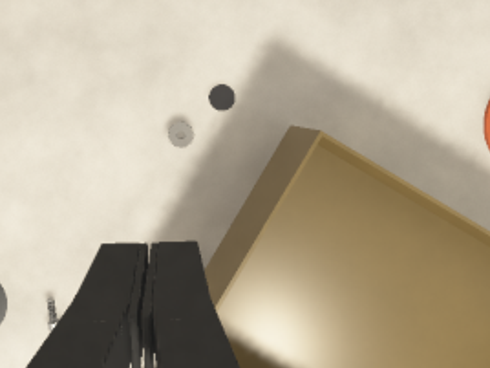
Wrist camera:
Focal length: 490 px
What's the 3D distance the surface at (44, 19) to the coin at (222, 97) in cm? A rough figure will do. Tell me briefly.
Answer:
It comes to 15 centimeters.
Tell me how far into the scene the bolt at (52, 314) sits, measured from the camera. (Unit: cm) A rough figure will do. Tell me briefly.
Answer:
About 38 centimeters from the camera.
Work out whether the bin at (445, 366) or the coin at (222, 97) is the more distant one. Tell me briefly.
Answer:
It would be the bin.
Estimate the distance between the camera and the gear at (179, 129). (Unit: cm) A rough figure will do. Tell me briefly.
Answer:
The gear at (179, 129) sits about 36 centimeters away.
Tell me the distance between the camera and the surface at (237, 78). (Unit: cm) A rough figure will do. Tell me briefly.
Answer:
Its depth is about 37 centimeters.
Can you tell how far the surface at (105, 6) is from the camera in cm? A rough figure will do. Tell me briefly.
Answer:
It's 35 centimeters away.
